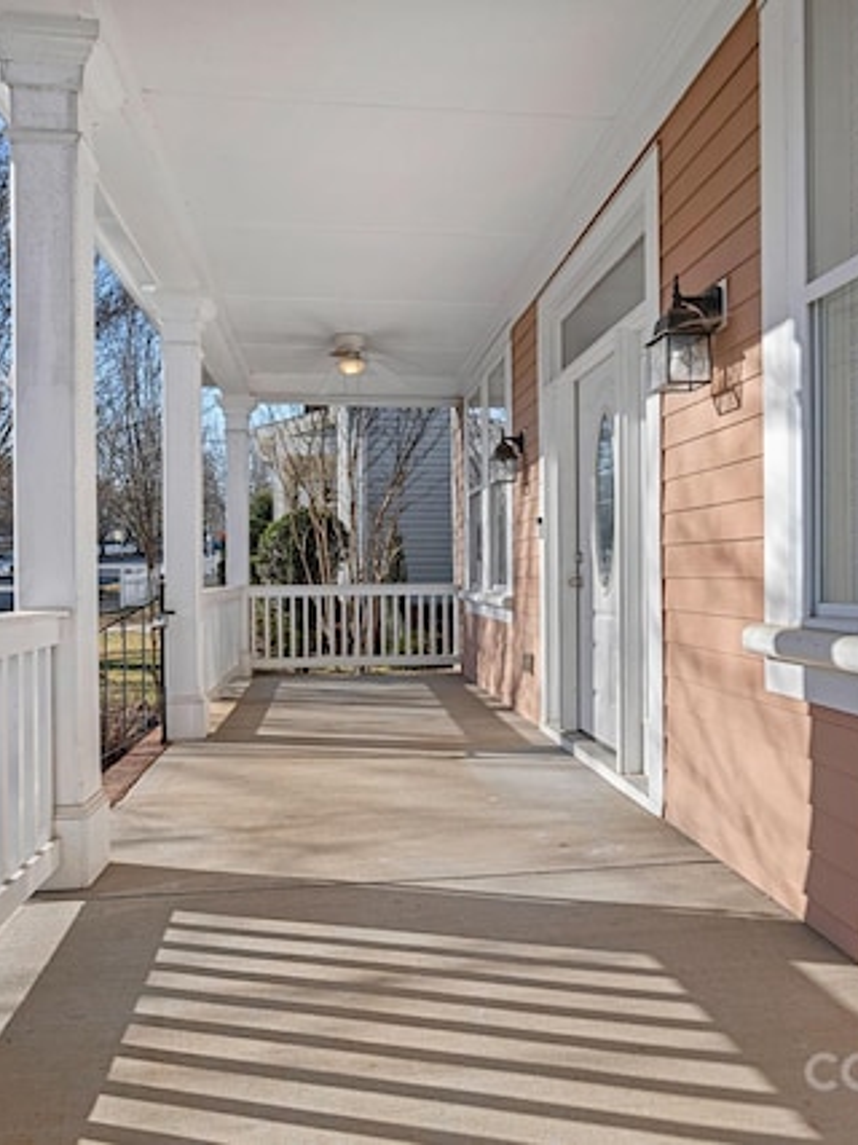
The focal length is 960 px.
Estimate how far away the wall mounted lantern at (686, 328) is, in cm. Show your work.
Edge pixels: (678, 278), (652, 391)
True span ≈ 36.6 cm
Span in the image = √((678 - 652)² + (391 - 278)²) = 116 px
Distance from the camera = focal length · true span / span in the image = 960 · 36.6 / 116 = 302.9 cm
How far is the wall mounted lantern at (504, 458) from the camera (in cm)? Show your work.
Edge pixels: (510, 433), (501, 483)
True span ≈ 32.2 cm
Span in the image = √((510 - 501)² + (483 - 433)²) = 51 px
Distance from the camera = focal length · true span / span in the image = 960 · 32.2 / 51 = 606.1 cm
